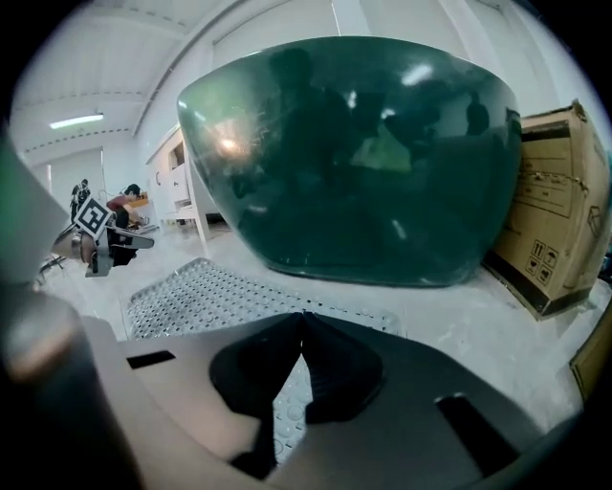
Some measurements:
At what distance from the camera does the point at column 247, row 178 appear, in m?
The point at column 247, row 178 sits about 0.343 m away.
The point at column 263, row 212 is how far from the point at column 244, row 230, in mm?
roughly 120 mm
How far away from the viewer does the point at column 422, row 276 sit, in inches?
11.9 in or so.
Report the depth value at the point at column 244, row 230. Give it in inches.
It's about 17.9 in away.
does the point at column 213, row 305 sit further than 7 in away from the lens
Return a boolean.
true
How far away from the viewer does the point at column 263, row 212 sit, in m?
0.383 m.
